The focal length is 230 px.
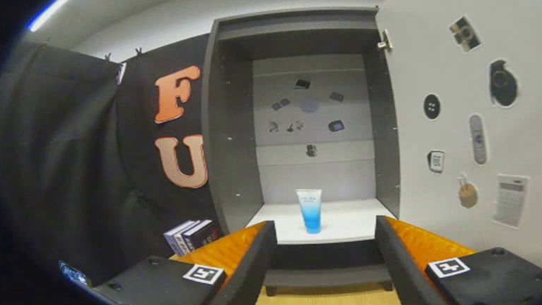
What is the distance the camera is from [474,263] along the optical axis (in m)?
0.055

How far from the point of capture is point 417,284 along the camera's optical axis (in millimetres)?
61

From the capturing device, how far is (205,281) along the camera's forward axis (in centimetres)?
7.5

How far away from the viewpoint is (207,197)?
910 mm

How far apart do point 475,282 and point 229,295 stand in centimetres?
9.1

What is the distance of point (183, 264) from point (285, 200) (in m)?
0.640

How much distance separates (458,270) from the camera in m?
0.056

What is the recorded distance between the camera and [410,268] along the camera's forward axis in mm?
74

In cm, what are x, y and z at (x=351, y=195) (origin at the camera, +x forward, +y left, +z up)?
(67.4, -24.6, -15.7)

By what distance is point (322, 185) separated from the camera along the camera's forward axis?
0.686m

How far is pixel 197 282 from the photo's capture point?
73 mm

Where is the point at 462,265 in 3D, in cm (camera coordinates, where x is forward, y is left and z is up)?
(5.7, -7.3, -5.5)
